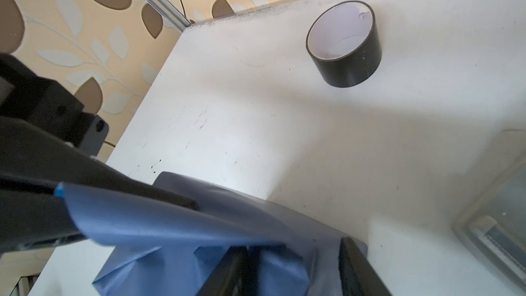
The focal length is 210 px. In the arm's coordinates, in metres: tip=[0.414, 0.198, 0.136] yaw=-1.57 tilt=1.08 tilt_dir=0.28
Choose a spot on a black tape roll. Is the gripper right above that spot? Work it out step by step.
Black tape roll: pixel (343, 43)
Going straight down, the gripper lands at: (291, 249)
Error right in the picture ≈ 0.027 m
Error up in the picture ≈ 0.242 m
Picture right, in the arm's axes = (cos(yaw), sin(yaw)) = (cos(-1.57), sin(-1.57)) = (0.001, -1.000)
Picture up, in the arm's axes = (-sin(yaw), cos(yaw)) = (1.000, 0.001)
Move = error right × picture right + error up × picture up = 0.027 × (0.001, -1.000) + 0.242 × (1.000, 0.001) = (0.242, -0.027) m
New position = tip + move = (0.414, 0.198) + (0.242, -0.027) = (0.656, 0.171) m
Length of the move = √(0.242² + (-0.027)²) = 0.244 m
Lined up (within 0.02 m)? 0.244 ≥ 0.02, so no
